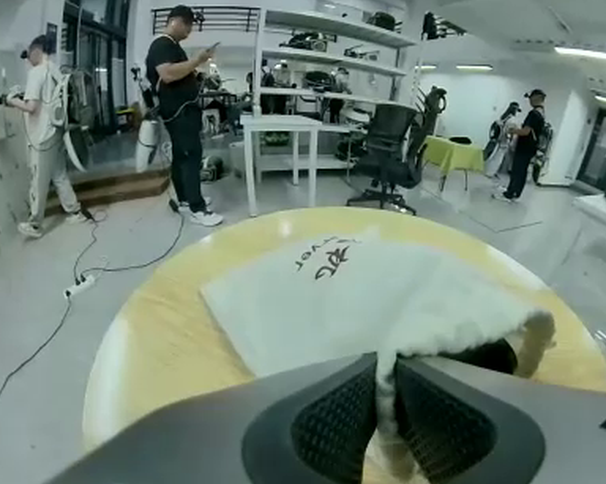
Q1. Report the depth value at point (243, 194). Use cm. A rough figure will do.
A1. Roughly 258 cm.

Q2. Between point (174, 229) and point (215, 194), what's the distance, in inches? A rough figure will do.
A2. It comes to 28 in.

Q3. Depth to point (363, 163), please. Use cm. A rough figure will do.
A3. Its depth is about 191 cm.

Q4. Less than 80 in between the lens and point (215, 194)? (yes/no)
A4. No

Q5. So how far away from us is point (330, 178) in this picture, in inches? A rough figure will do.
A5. 120 in, roughly.

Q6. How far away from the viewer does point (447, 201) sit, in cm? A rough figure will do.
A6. Estimated at 264 cm.

